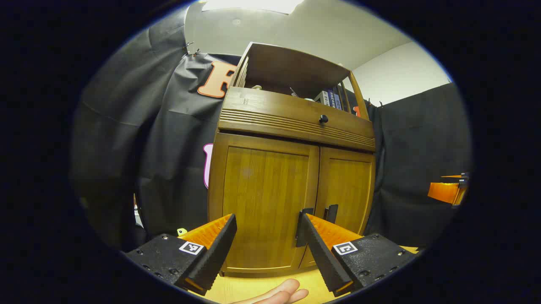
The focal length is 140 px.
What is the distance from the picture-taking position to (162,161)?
0.476m

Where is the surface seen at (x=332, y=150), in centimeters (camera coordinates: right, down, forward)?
(18.2, -1.1, 36.4)

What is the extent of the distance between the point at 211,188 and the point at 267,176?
0.430 feet

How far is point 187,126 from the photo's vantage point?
1.934ft

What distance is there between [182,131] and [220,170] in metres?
0.473

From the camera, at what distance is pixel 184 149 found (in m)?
0.583

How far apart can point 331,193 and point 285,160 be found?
6.93 inches

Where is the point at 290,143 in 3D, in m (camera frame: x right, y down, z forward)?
(0.051, -0.030, 0.335)

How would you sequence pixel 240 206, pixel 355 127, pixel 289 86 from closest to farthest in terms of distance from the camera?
pixel 240 206, pixel 355 127, pixel 289 86

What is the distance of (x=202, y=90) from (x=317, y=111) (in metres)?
0.696

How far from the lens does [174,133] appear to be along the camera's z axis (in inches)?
21.19

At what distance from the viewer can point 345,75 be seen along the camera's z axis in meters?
0.613

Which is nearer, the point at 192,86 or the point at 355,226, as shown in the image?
the point at 355,226

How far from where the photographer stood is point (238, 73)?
0.387 meters

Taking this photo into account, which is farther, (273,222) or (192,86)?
(192,86)

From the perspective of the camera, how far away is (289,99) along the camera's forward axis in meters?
0.361

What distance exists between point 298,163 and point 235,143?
0.165 meters

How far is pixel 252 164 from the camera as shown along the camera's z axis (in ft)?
1.006

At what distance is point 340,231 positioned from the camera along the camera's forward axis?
0.093 meters

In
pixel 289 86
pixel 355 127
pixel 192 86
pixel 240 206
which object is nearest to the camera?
pixel 240 206

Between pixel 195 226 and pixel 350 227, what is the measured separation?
0.735m

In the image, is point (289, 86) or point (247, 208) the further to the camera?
point (289, 86)

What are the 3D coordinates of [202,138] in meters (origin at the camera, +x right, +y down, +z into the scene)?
(-0.366, -0.096, 0.663)
